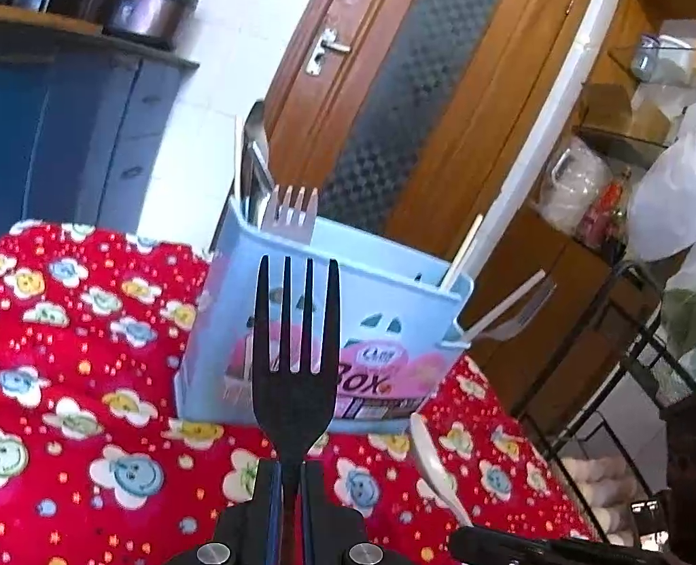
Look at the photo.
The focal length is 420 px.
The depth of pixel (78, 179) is 0.80 m.
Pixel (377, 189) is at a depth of 1.47 m.
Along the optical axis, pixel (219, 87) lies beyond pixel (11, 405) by 1.09 m.
